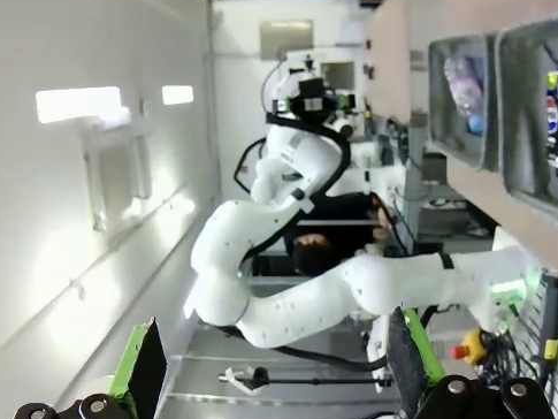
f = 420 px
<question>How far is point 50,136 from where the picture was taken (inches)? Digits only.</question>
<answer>85</answer>
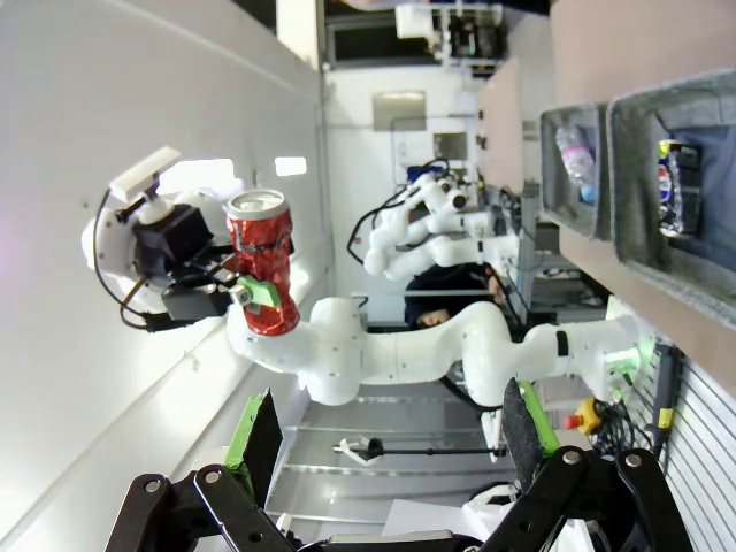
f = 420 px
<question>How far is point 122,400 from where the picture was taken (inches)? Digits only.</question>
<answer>72</answer>
